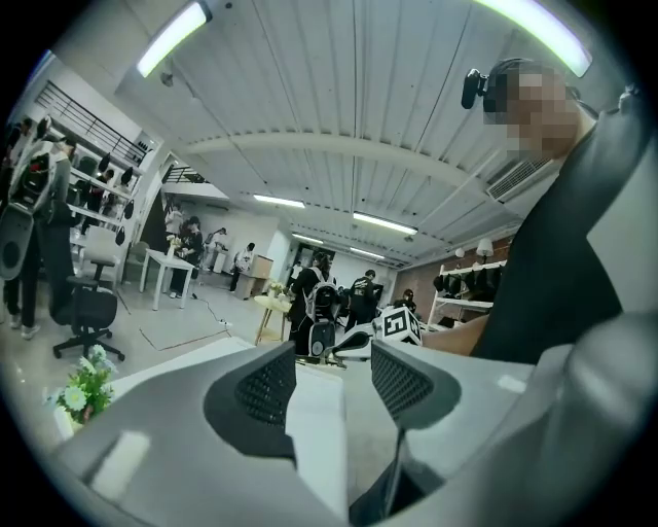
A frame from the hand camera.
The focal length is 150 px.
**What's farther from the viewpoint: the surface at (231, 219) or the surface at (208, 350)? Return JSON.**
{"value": "surface at (231, 219)"}

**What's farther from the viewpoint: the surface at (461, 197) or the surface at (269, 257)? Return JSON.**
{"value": "surface at (269, 257)"}

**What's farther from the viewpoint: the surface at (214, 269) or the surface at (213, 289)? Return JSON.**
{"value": "surface at (214, 269)"}

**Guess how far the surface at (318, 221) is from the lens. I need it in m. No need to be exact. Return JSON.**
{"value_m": 4.4}

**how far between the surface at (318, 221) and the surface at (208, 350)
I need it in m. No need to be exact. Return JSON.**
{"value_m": 4.2}

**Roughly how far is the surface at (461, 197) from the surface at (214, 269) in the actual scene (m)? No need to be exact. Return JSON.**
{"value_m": 6.3}

